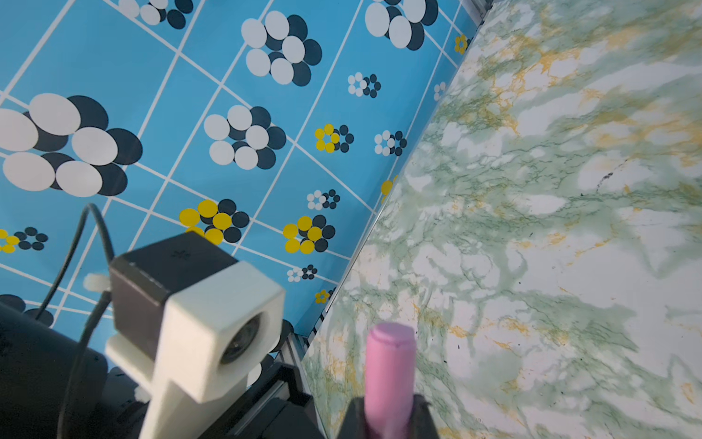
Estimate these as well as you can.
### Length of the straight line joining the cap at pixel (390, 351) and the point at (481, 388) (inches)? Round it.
11 in

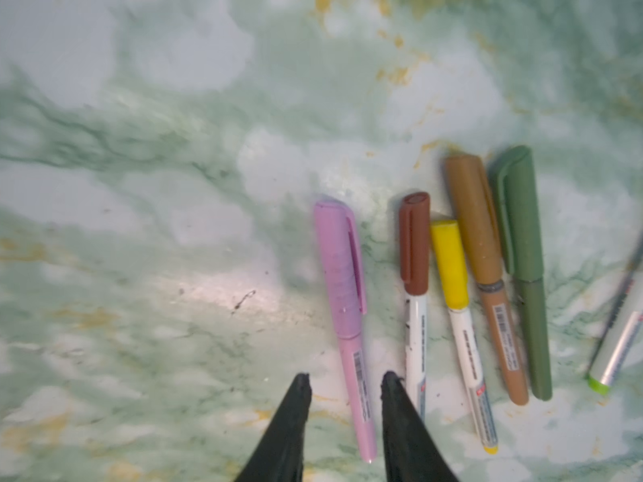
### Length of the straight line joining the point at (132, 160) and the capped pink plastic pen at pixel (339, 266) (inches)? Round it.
3 in

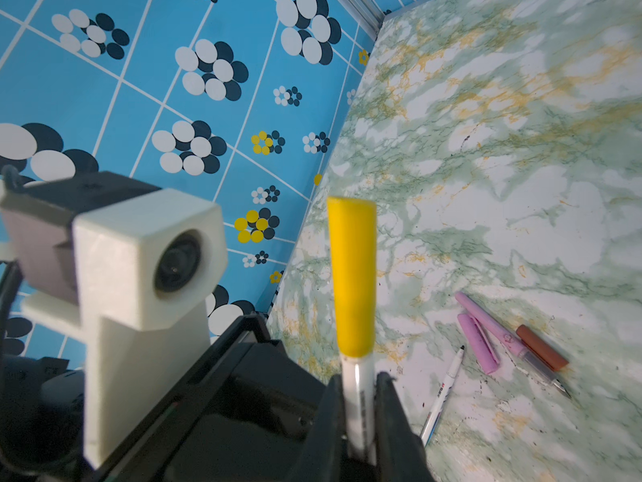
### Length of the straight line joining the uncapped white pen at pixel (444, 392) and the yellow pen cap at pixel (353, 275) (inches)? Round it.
11 in

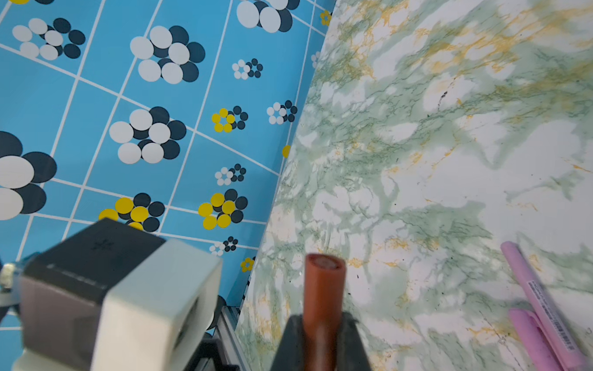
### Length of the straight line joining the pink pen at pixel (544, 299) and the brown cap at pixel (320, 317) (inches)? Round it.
8 in

